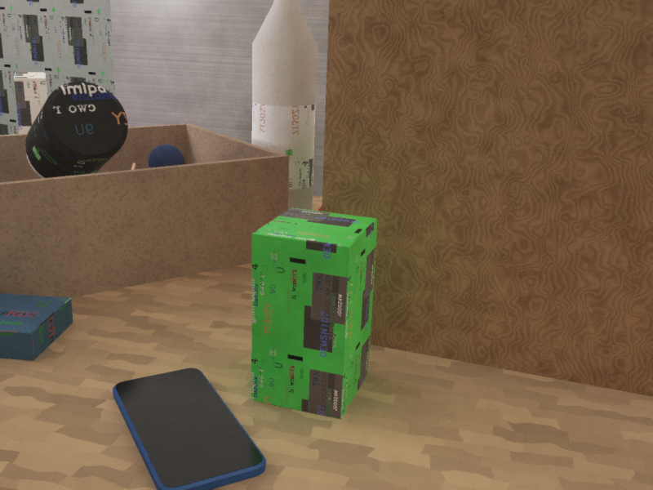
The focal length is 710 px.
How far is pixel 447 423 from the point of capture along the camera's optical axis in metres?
0.507

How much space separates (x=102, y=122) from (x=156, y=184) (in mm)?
90

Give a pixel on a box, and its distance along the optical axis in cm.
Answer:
(312, 309), 48.8 cm

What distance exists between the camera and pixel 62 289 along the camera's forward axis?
69.0 cm

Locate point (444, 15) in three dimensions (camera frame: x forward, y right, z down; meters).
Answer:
(0.525, 0.087, -0.170)

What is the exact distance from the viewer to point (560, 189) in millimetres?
533

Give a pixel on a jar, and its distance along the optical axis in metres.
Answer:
(76, 131), 0.717 metres

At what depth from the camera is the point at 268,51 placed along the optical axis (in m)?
0.928

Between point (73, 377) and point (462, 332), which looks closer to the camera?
point (73, 377)

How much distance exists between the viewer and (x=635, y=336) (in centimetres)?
54.5

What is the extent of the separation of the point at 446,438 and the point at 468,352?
0.396 ft

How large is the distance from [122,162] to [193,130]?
10.4 centimetres

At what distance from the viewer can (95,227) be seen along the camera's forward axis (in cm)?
69.3

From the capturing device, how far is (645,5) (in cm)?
48.0

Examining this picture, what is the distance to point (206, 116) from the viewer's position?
4.534 feet

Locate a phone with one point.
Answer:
(186,432)

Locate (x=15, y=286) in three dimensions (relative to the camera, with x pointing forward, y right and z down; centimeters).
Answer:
(66.2, -29.1, 3.9)

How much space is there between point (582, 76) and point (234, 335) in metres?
0.355

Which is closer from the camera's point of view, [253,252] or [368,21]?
[253,252]
